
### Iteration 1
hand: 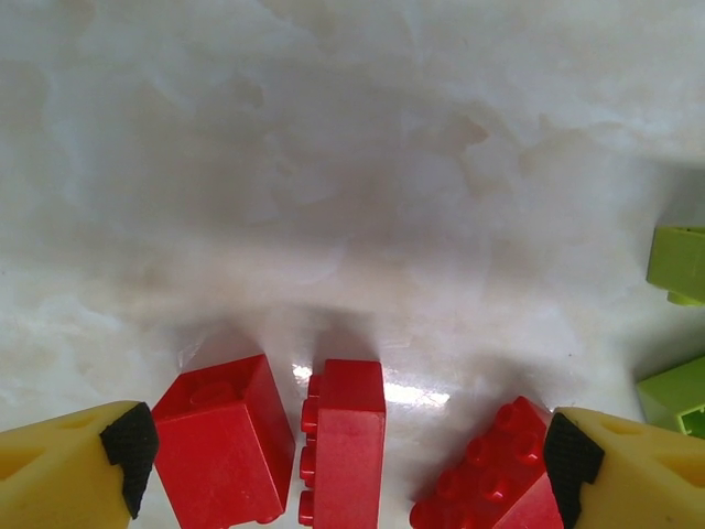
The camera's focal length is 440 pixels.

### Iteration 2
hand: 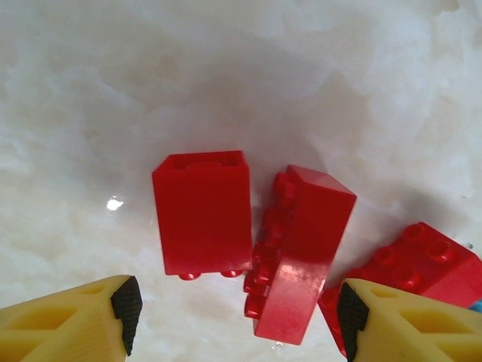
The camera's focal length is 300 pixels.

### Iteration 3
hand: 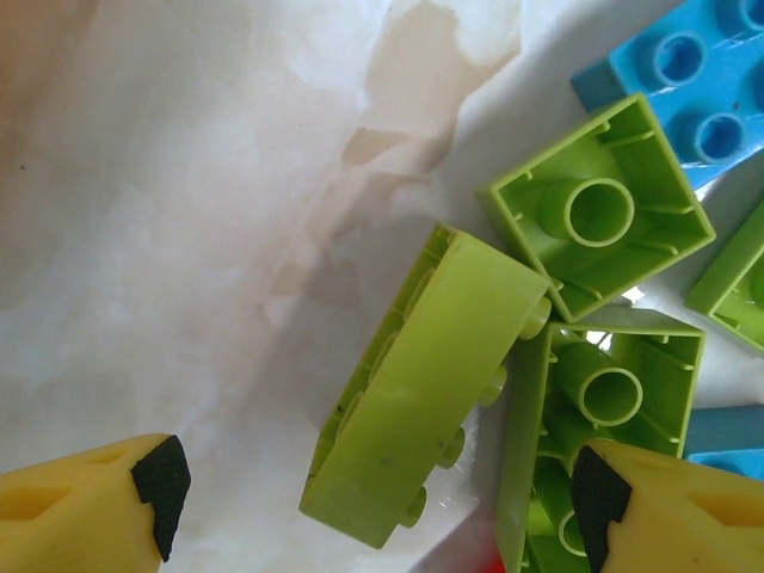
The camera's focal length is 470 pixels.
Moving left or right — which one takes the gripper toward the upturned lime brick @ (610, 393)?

right

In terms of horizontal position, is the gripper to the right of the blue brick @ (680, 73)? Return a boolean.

false

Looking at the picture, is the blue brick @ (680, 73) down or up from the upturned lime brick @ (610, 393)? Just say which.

up

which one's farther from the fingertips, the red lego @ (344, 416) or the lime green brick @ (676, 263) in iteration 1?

the lime green brick

